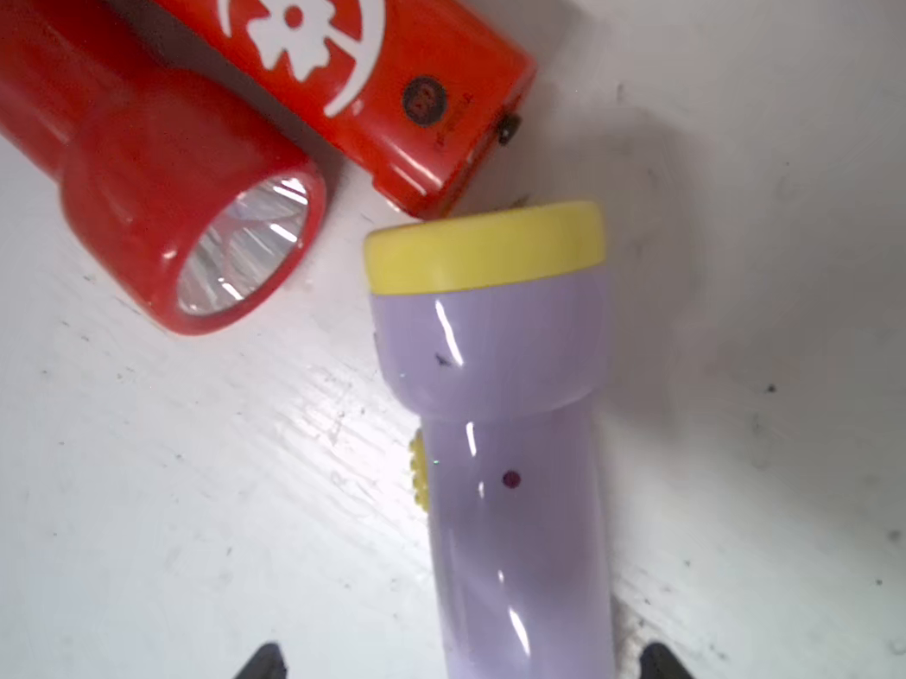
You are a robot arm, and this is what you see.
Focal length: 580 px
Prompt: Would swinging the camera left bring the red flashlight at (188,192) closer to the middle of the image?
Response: yes

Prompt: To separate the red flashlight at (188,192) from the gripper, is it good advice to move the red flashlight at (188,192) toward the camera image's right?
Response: no

